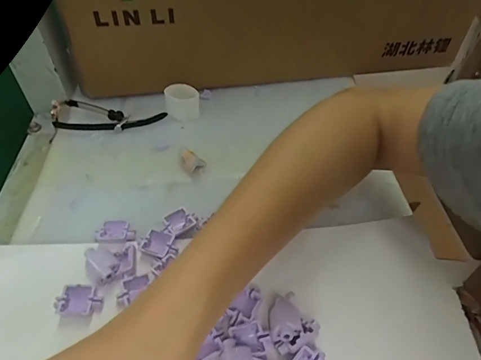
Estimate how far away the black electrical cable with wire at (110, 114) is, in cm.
37.2
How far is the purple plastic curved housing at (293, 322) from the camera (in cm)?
24.0
